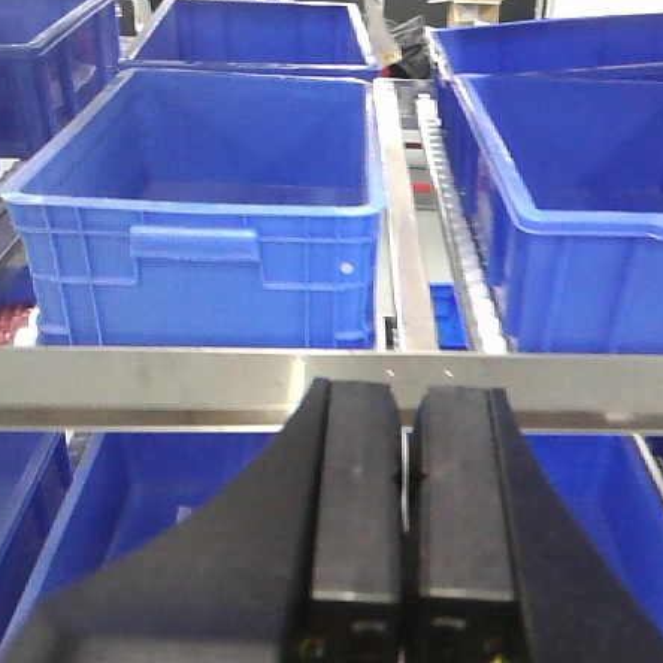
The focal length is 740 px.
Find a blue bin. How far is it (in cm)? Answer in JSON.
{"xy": [647, 223], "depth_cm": 63.1}
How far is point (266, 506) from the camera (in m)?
0.084
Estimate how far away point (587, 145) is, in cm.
107.5
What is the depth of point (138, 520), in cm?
112.6
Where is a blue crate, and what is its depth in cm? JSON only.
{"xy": [205, 206], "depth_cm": 60.5}
